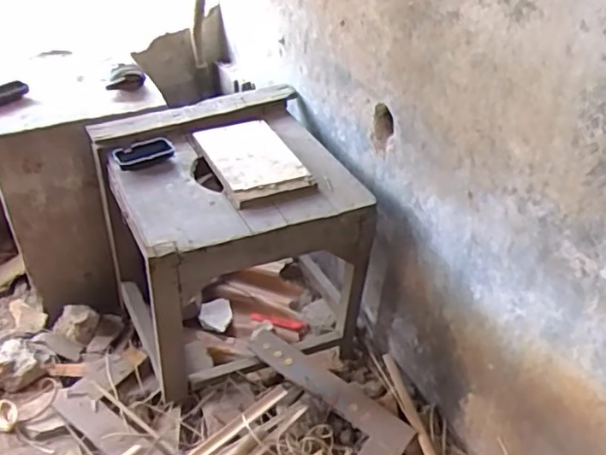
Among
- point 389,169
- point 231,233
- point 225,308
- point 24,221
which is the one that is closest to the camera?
point 231,233

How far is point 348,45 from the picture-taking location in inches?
45.62

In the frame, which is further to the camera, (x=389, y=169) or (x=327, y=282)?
(x=327, y=282)

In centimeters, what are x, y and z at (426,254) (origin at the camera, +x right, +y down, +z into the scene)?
(22.5, 4.9, 111.2)

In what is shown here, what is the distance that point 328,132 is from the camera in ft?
4.265

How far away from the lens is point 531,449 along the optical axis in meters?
1.007

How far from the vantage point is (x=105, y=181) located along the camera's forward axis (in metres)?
1.221

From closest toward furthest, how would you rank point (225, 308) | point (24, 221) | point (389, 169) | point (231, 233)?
point (231, 233)
point (389, 169)
point (24, 221)
point (225, 308)

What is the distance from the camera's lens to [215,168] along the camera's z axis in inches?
45.13

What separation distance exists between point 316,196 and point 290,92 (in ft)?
1.135

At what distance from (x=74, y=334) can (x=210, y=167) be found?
538 millimetres

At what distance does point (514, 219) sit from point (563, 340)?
18.6 cm

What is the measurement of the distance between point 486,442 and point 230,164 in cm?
69.8

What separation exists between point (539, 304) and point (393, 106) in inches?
16.25

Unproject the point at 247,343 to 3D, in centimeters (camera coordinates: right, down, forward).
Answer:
(-11.9, 25.0, 131.5)

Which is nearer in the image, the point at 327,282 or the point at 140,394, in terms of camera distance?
the point at 140,394

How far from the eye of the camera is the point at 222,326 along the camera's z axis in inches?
56.34

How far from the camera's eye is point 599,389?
837mm

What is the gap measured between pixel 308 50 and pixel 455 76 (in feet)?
1.471

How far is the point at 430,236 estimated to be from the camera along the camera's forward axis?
1.083 m

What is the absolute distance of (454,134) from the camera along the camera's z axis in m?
0.960

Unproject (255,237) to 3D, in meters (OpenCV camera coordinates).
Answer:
(-0.080, 0.017, 1.031)

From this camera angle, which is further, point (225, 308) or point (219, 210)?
point (225, 308)
